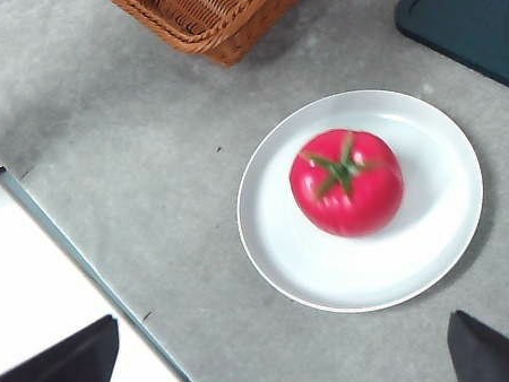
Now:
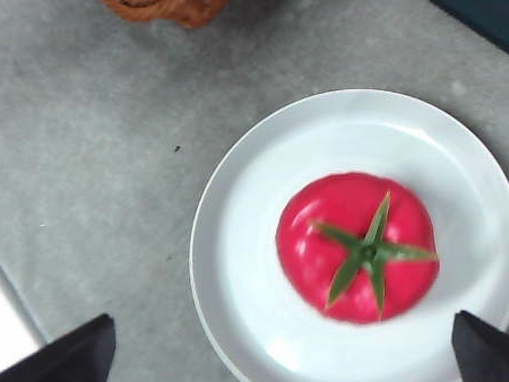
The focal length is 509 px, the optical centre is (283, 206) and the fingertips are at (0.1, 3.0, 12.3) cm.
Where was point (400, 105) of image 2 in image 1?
[384, 98]
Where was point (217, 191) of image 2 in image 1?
[254, 171]
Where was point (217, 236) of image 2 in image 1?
[256, 203]
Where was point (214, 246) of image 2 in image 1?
[254, 210]
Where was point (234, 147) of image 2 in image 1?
[265, 139]
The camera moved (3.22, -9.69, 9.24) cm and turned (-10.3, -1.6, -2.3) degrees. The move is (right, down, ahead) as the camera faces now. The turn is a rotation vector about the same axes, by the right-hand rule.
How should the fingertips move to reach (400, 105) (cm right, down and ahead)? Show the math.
Same point in image 1: (384, 98)
Lens distortion: small
Corrected for the turn = (384, 98) rotated by (10.3, 1.6, 2.3) degrees = (412, 1)
Disparity in y = 1 - 105 = -104 px
Pixels from centre = 1 - 206 = -205 px
Depth = (focal length * move down - pixels from centre * move ahead) / disparity = (509 * (-9.69) - (-205) * 9.24) / (-104) = (-4932.21 - (-1894.2)) / (-104) = -3038.01 / (-104) = 29.2 cm
Right of the camera = (x - centre x) * depth / focal length = (400 - 283) * 29.2 / 509 = 6.7 cm
Down from the camera = (y - centre y) * depth / focal length = (105 - 206) * 29.2 / 509 = -5.8 cm
Offset = (right, down, depth) - fingertips = (6.7, -5.8, 29.2) - (0.1, 3.0, 12.3) = (6.6, -8.8, 16.9) cm
Is that point where the fingertips would close? no
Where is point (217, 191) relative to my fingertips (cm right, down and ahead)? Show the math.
Same point in image 1: (254, 171)
Lens distortion: small
Corrected for the turn = (254, 171) rotated by (10.3, 1.6, 2.3) degrees = (271, 76)
Disparity in y = 76 - 191 = -115 px
Pixels from centre = 76 - 206 = -130 px
Depth = (focal length * move down - pixels from centre * move ahead) / disparity = (509 * (-9.69) - (-130) * 9.24) / (-115) = (-4932.21 - (-1201.2)) / (-115) = -3731.01 / (-115) = 32.4 cm
Right of the camera = (x - centre x) * depth / focal length = (217 - 283) * 32.4 / 509 = -4.2 cm
Down from the camera = (y - centre y) * depth / focal length = (191 - 206) * 32.4 / 509 = -1.0 cm
Offset = (right, down, depth) - fingertips = (-4.2, -1.0, 32.4) - (0.1, 3.0, 12.3) = (-4.3, -4.0, 20.1) cm
Is that point where the fingertips would close? no
